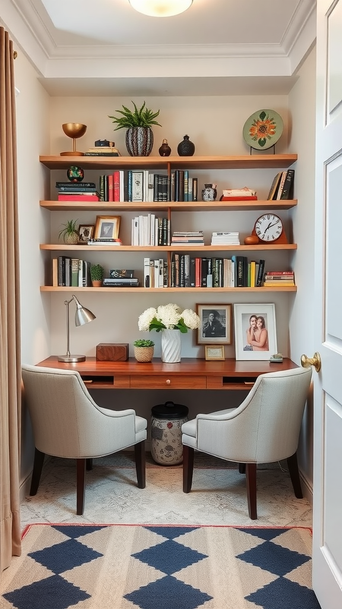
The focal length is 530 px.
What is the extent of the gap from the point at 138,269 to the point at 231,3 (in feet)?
5.99

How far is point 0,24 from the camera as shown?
270 cm

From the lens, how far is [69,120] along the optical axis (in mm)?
3920

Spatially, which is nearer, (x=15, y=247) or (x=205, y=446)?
(x=15, y=247)

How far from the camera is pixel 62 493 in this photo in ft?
10.6

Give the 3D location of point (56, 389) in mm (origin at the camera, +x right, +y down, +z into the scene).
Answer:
(-621, 457, 2889)

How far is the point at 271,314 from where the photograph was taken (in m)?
3.86

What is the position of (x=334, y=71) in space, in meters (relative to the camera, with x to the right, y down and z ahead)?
(0.56, -0.79, 1.82)

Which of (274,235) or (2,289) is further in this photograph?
(274,235)

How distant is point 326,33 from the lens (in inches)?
75.7

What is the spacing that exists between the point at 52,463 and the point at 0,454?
149 cm

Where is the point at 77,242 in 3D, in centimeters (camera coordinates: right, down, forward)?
(-67, -44, 381)

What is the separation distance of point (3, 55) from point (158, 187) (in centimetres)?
148

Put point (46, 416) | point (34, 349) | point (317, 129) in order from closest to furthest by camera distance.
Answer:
point (317, 129) < point (46, 416) < point (34, 349)

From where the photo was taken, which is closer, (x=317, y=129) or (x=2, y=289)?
(x=317, y=129)

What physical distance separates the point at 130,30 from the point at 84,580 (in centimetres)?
293

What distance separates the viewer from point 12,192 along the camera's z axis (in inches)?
99.4

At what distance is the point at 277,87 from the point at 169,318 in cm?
176

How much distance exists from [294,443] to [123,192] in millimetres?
1983

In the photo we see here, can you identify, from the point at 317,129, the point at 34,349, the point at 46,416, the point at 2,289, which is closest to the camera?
the point at 317,129

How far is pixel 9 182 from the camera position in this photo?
98.6 inches

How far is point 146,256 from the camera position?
3.95 m

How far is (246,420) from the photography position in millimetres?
2896
